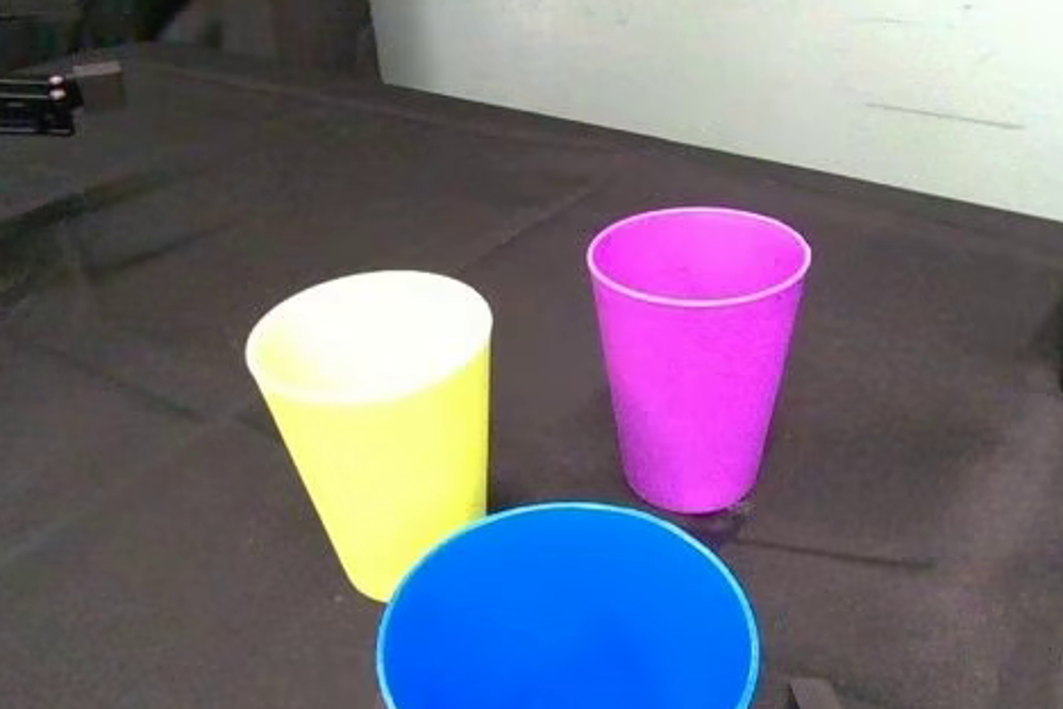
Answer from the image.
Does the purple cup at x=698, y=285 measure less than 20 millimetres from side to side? No
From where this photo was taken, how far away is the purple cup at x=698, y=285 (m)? 0.294 metres
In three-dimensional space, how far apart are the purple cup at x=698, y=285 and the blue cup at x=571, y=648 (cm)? 14.4 centimetres
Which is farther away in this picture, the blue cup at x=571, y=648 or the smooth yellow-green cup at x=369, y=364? The smooth yellow-green cup
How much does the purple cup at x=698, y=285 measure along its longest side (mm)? 97 millimetres
